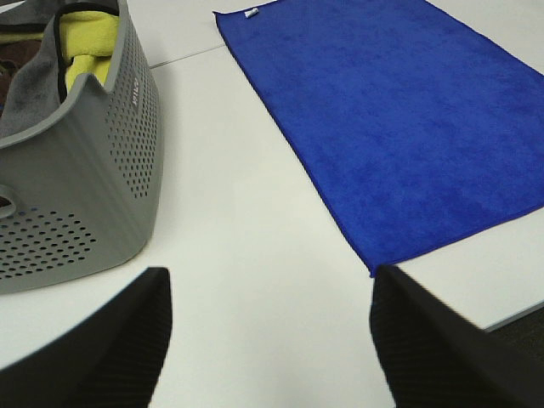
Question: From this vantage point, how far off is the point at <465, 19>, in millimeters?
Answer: ~661 mm

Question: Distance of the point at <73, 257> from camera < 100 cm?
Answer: yes

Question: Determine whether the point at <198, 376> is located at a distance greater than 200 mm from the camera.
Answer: yes

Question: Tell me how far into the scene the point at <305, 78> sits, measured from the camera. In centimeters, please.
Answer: ~61.6 cm

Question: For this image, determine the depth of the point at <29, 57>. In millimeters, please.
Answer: ~543 mm

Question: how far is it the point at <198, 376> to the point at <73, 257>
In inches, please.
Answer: ~6.5 in

